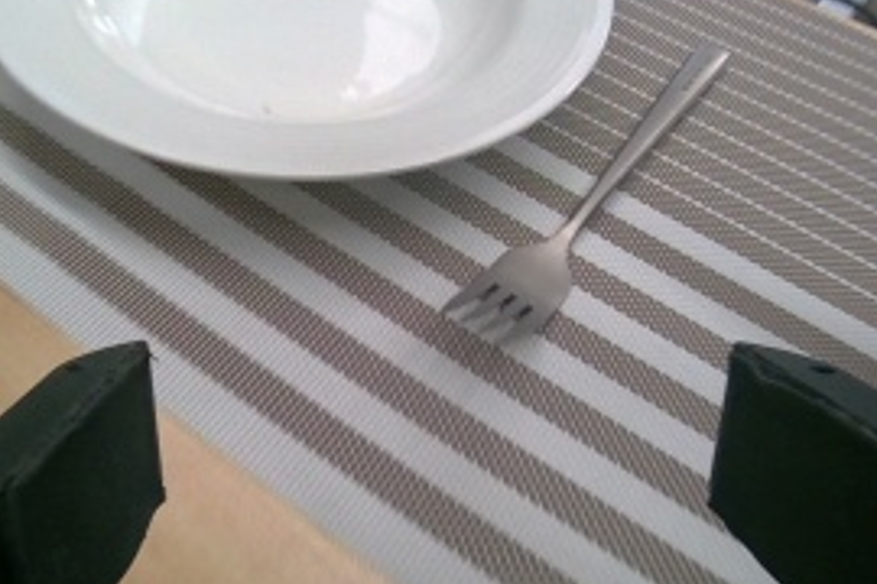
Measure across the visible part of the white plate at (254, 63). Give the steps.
True span ≈ 17.2 cm
Edge pixels: (1, 64), (592, 64)
Span in the image = 592 − 1 = 591 px
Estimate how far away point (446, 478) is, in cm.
18.3
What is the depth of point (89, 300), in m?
0.20
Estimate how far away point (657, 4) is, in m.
0.29
